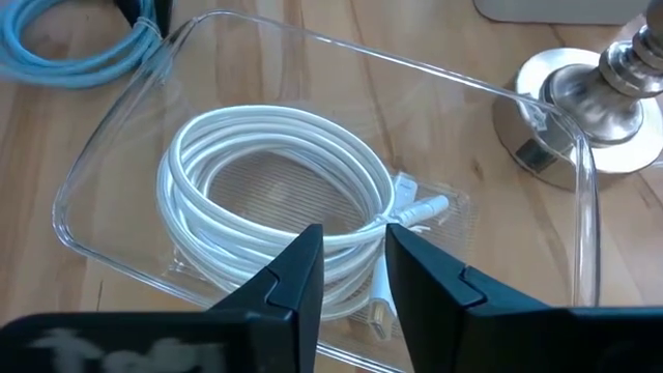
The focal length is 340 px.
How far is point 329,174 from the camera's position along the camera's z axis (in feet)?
0.835

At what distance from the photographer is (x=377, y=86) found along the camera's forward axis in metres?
0.313

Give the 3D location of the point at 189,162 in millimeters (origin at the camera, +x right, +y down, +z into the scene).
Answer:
(-82, -13, 200)

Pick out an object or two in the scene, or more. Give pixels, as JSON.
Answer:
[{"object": "coiled white cable", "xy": [271, 197]}]

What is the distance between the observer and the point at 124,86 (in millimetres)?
296

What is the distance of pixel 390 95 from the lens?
30.9 cm

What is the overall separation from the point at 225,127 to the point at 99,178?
121mm

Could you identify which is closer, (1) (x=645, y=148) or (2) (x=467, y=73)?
(1) (x=645, y=148)

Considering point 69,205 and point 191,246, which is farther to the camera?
point 69,205

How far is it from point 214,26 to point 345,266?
0.912ft

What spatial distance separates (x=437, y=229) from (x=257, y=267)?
15.0 cm

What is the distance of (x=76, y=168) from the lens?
26.3 centimetres

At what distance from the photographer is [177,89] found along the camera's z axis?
298 mm

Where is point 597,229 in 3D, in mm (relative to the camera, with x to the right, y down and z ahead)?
(214, 35, 268)

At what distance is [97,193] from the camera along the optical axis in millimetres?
256

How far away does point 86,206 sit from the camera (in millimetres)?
251

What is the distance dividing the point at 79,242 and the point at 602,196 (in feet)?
1.346

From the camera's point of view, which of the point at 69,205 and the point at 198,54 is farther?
the point at 198,54
